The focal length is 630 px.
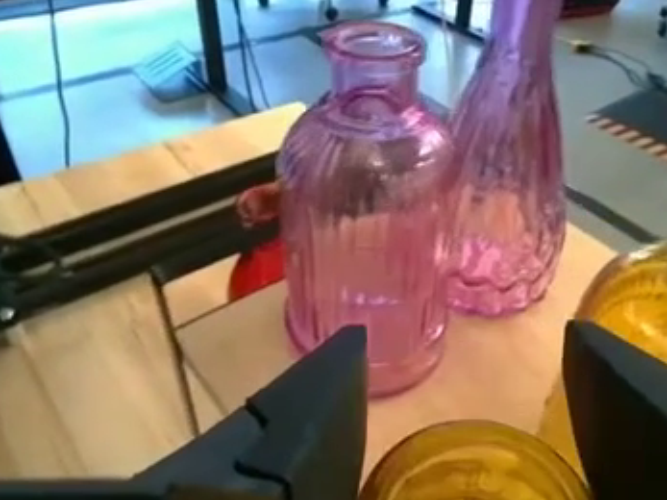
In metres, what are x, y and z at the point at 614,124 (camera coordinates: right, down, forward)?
(1.164, -0.522, 2.458)

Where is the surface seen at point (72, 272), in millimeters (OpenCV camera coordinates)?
(-197, 17, 503)

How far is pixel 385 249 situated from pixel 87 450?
280mm

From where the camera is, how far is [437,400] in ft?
0.77

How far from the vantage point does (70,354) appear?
1.492 ft

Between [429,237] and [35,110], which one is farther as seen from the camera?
[35,110]

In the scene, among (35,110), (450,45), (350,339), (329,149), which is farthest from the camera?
(450,45)

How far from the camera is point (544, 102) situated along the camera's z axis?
0.743ft

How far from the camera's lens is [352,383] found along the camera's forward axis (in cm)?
8.7

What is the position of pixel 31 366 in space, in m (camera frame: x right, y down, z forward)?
(-0.201, 0.078, 0.446)

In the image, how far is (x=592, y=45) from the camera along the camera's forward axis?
10.120ft

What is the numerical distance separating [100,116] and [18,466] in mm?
2336

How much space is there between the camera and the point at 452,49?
3.06m

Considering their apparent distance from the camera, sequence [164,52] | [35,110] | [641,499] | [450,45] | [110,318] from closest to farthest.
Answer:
[641,499] → [110,318] → [35,110] → [164,52] → [450,45]

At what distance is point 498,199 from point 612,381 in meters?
0.16

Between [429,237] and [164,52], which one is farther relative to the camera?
[164,52]

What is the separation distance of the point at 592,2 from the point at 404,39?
3.75 metres

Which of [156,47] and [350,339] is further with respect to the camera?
[156,47]

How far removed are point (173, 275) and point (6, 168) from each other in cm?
45.3

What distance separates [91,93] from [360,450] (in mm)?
2834

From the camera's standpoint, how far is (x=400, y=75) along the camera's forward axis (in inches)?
7.17

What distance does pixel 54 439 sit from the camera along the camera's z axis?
40.1cm

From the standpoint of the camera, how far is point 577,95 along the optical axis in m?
2.67
